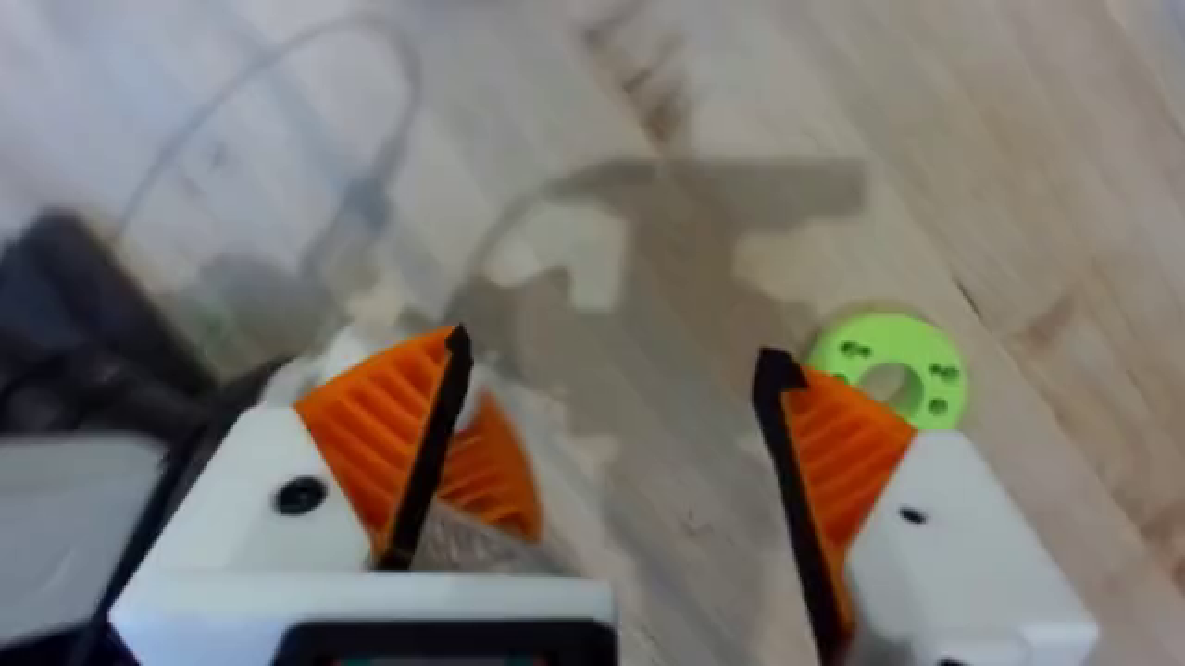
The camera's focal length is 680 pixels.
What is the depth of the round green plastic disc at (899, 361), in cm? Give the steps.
True span ≈ 8.3 cm
Edge pixels: (837, 325), (966, 401)
Apparent span = √((966 − 837)² + (401 − 325)²) = 150 px
Depth = focal length × true span ÷ apparent span = 680 × 8.3 ÷ 150 = 37.6 cm
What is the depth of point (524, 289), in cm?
39.0
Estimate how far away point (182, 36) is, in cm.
37.1
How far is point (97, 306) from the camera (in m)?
0.394
